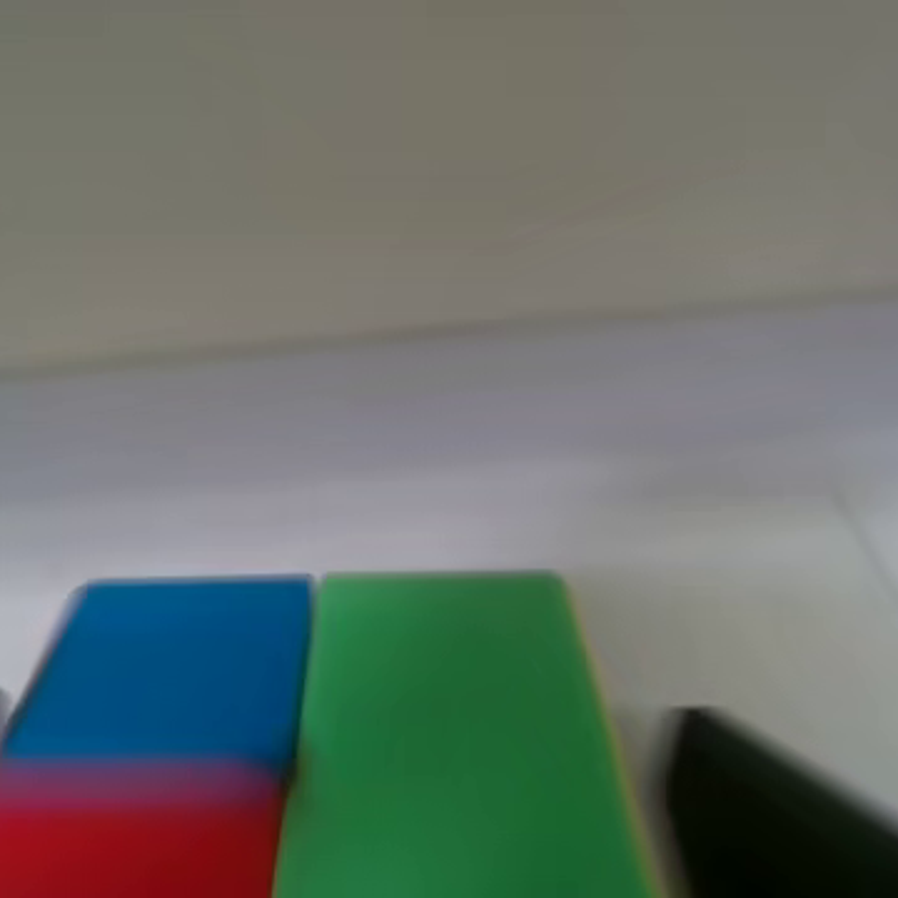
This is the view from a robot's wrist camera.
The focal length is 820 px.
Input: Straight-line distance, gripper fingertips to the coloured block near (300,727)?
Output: 2.2 centimetres
